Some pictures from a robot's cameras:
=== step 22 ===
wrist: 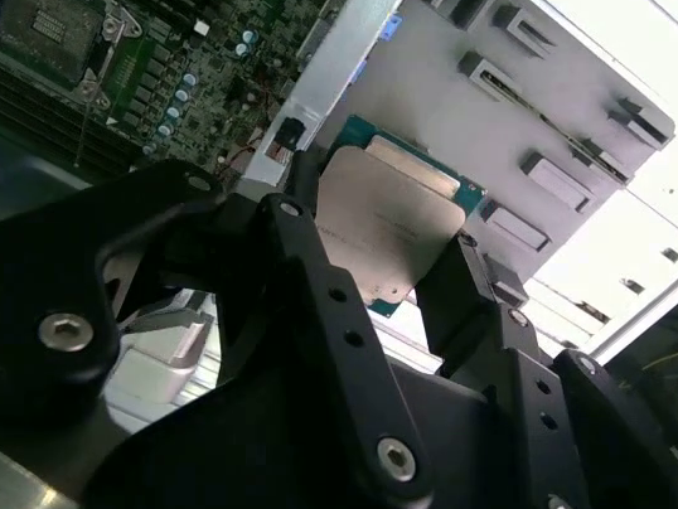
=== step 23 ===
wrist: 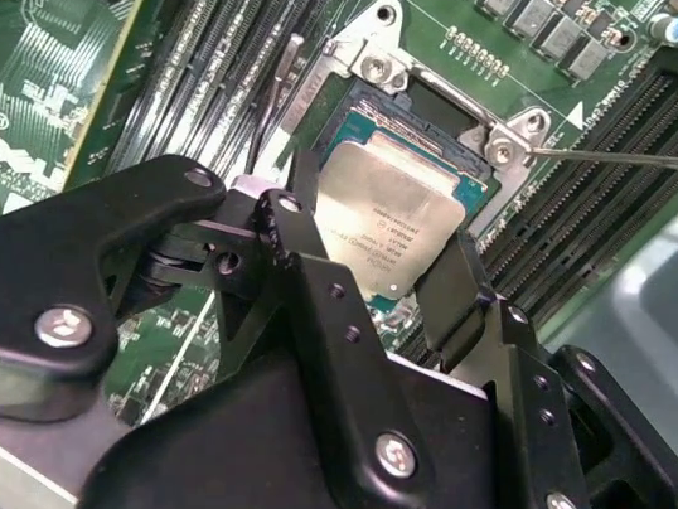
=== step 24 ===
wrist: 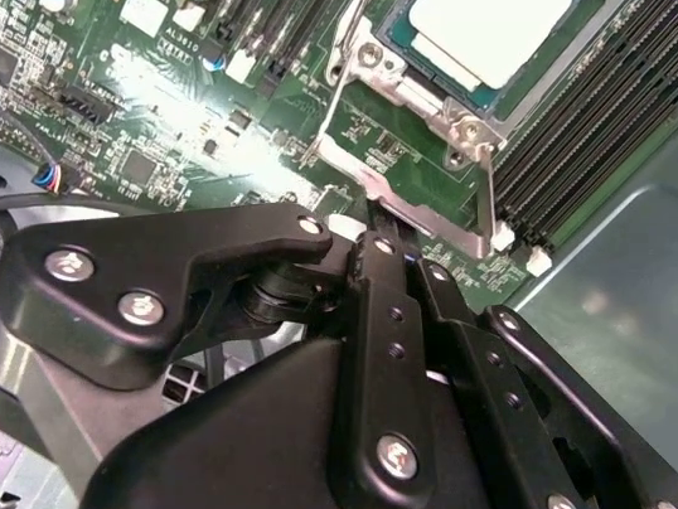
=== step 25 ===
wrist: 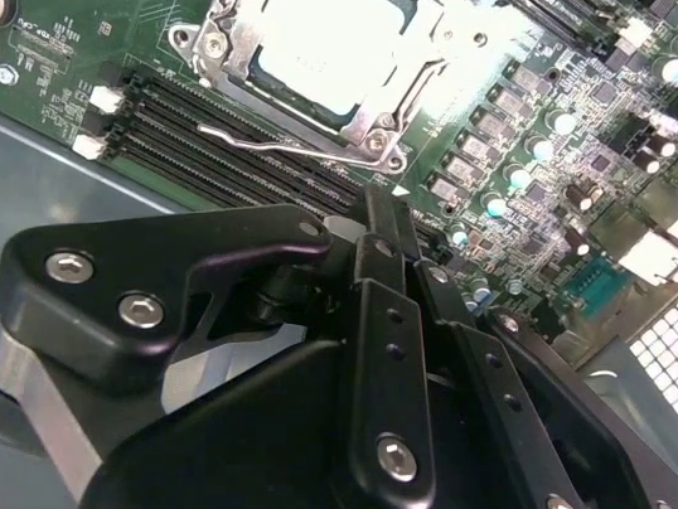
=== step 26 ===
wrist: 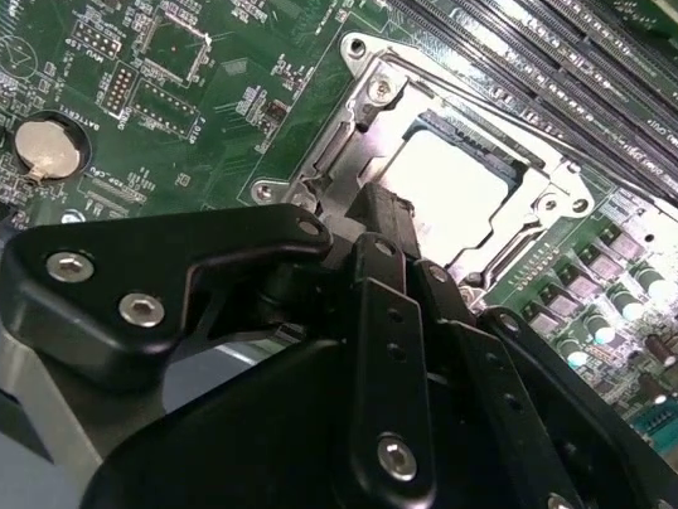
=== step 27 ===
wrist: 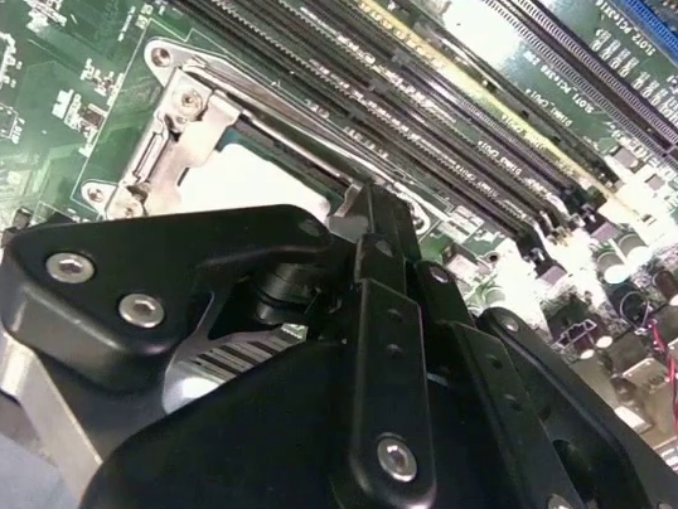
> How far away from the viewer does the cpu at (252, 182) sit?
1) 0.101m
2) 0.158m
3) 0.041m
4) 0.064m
2
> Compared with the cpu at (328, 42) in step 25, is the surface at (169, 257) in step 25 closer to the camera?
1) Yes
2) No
1
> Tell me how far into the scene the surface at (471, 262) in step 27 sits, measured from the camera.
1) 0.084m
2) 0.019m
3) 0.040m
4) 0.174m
4
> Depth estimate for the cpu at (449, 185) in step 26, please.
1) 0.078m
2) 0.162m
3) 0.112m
2
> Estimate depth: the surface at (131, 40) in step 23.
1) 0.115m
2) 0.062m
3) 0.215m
1
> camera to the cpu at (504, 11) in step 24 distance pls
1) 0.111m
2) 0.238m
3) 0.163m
3
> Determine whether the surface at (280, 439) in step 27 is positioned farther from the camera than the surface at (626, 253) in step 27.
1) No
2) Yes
1
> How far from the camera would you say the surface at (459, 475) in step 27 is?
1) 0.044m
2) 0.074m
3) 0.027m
2
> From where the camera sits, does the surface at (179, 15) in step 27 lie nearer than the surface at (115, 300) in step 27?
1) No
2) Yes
1
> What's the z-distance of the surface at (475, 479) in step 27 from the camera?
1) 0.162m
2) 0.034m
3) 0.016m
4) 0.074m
4
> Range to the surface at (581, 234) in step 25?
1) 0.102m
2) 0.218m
2
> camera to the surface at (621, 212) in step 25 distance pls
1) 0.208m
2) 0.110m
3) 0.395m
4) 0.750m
1
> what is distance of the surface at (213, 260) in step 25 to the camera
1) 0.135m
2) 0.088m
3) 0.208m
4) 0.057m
2
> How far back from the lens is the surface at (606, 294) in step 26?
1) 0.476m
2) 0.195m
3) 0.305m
2
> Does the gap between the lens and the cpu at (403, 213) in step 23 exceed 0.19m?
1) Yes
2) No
2
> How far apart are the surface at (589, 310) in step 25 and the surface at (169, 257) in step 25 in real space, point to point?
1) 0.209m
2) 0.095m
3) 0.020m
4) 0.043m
1
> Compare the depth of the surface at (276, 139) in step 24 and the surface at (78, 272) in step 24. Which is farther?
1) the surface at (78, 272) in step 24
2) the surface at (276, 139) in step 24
2
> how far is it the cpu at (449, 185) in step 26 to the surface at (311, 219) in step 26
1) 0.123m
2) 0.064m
2
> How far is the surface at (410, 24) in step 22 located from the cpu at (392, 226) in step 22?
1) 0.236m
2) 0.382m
1
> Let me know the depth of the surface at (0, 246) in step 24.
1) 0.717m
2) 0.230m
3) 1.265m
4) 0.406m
2
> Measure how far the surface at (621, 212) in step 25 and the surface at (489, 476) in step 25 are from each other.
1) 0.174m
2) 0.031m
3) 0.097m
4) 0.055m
1
